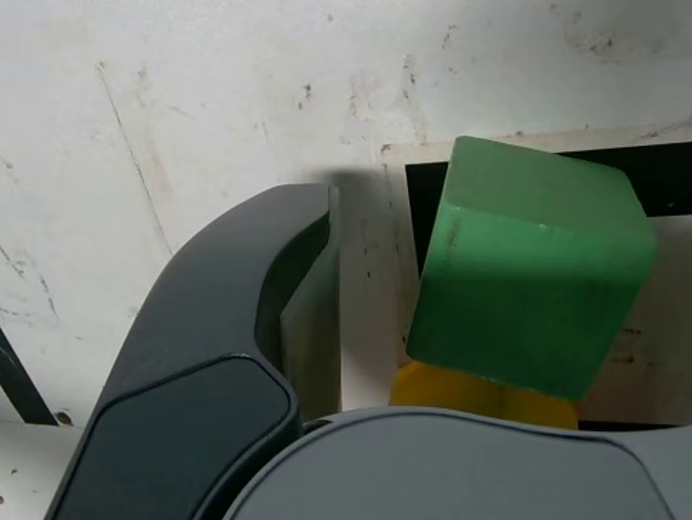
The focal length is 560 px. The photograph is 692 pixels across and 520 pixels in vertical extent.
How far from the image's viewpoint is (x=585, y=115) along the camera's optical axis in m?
0.126

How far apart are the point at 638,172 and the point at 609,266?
0.041 metres

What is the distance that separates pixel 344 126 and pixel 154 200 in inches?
2.54

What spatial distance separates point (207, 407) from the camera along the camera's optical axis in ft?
0.226

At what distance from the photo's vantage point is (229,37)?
0.440 feet

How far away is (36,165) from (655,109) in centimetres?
16.9

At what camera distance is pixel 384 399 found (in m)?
0.187

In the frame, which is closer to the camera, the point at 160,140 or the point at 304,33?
the point at 304,33

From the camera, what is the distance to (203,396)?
0.231 feet

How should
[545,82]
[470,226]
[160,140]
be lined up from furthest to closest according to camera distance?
[160,140] > [545,82] > [470,226]

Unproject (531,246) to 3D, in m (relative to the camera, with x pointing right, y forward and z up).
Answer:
(0.033, 0.102, 0.002)

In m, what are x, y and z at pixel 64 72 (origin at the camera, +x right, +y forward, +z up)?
(-0.078, 0.149, 0.052)

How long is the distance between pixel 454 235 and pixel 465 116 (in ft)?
0.133

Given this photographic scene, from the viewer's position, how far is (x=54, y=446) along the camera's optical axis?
0.250 m

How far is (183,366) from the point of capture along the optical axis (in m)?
0.075

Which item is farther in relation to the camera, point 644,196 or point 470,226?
point 644,196

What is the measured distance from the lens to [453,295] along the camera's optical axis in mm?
110

